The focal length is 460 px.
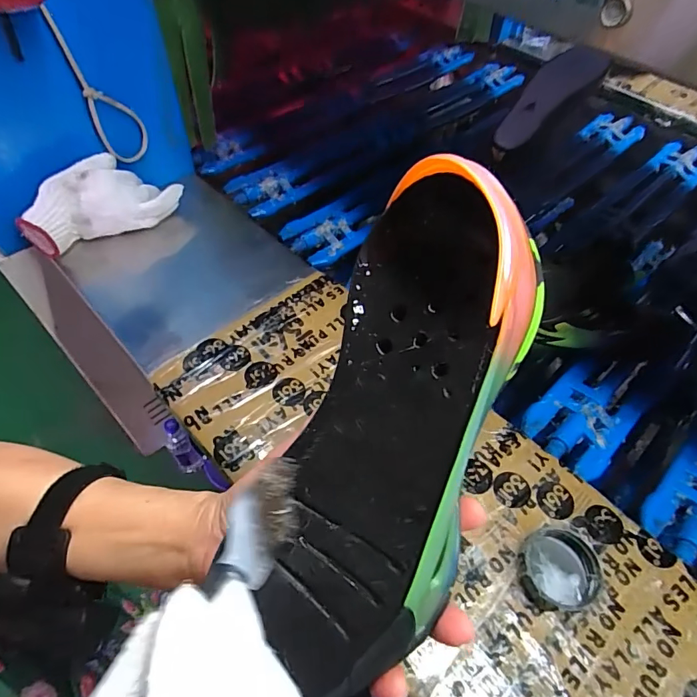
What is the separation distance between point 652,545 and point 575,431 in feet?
0.420

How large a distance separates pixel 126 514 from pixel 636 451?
717 millimetres

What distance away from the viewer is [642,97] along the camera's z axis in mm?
914

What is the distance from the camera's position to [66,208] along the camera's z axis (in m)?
0.558

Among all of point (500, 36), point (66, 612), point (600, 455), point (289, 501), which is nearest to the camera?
point (289, 501)

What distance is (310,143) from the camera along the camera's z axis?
31.36 inches

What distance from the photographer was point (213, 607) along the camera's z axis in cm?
18.0

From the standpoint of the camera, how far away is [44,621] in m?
0.349

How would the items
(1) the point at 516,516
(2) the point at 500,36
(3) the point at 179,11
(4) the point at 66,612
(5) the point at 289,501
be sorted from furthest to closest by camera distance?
(2) the point at 500,36
(3) the point at 179,11
(1) the point at 516,516
(4) the point at 66,612
(5) the point at 289,501

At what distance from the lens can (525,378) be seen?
77.9 centimetres

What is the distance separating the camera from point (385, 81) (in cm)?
99.2

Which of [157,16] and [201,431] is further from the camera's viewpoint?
[157,16]

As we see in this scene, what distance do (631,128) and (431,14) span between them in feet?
1.641

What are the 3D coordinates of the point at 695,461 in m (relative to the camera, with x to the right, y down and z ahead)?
(0.372, 0.121, 0.495)

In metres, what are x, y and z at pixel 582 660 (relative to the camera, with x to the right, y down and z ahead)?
(0.179, 0.240, 0.354)

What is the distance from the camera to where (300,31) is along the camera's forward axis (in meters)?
0.928

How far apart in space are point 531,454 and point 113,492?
363 millimetres

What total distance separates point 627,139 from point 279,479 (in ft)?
3.211

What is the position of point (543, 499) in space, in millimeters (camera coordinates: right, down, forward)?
(179, 138, 424)

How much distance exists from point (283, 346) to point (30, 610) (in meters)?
0.310

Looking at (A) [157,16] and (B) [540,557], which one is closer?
(B) [540,557]

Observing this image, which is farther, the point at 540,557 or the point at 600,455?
the point at 600,455

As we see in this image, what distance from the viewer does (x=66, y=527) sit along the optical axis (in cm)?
27.8
